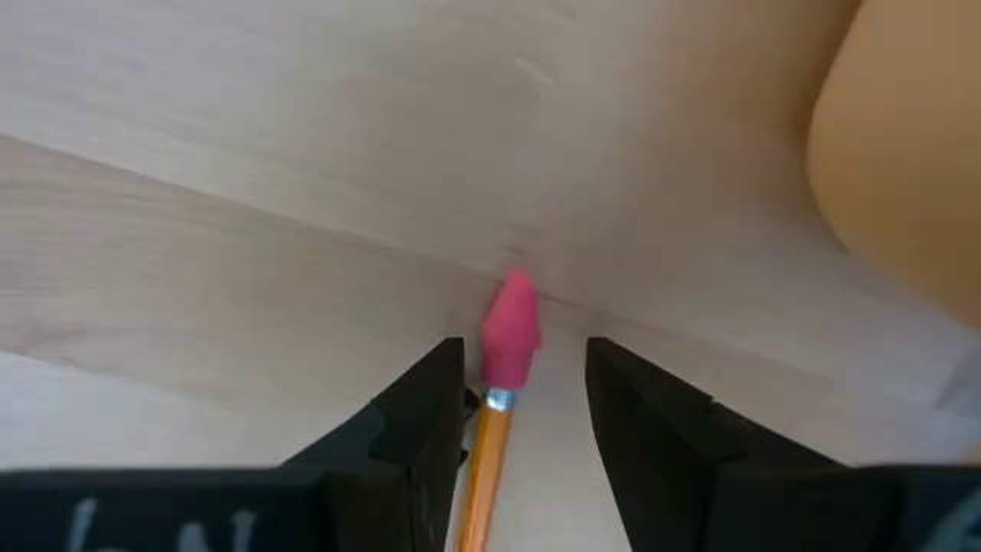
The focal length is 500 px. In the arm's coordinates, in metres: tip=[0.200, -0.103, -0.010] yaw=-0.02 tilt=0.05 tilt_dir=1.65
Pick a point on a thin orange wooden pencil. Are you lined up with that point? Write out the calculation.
Thin orange wooden pencil: at (494, 430)
Spot straight below the gripper: (539, 355)
Error right in the image ≈ -0.010 m
Error up in the image ≈ -0.018 m
Image right, in the arm's axes = (cos(yaw), sin(yaw)) = (cos(-0.02), sin(-0.02)) = (1.000, -0.020)
Image up, in the arm's axes = (-sin(yaw), cos(yaw)) = (0.020, 1.000)
Move = error right × image right + error up × image up = -0.010 × (1.000, -0.020) + (-0.018) × (0.020, 1.000) = (-0.010, -0.018) m
Target = tip + move = (0.200, -0.103) + (-0.010, -0.018) = (0.190, -0.121) m
Distance to move = √((-0.010)² + (-0.018)²) = 0.021 m
Lined up (within 0.02 m)? 0.021 ≥ 0.02, so no
